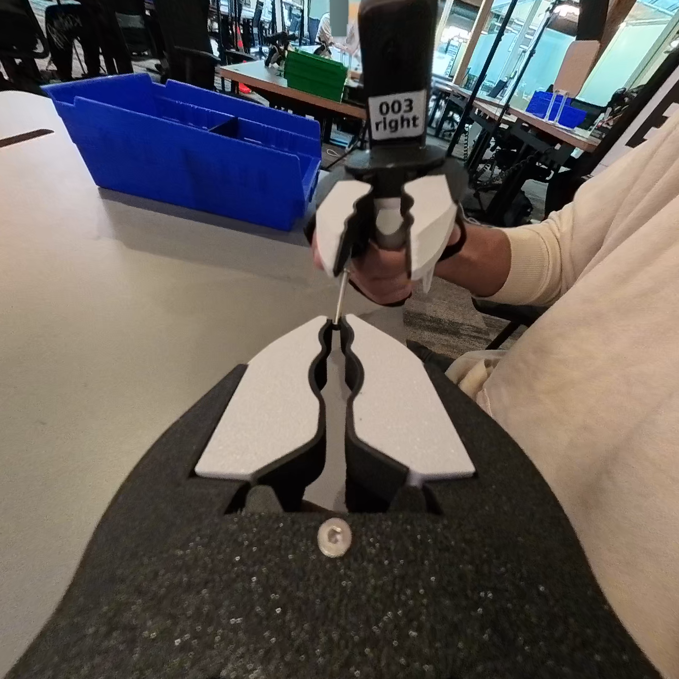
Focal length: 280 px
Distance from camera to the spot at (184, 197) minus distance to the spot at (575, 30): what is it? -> About -152.1 cm.
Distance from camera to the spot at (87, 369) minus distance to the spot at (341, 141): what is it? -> About -320.7 cm.
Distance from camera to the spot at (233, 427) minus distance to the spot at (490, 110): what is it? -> About -249.9 cm.
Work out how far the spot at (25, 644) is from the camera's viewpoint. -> About 12.5 cm.
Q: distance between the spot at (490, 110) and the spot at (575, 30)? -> About 69.9 cm.
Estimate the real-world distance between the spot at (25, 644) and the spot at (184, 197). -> About 42.6 cm.
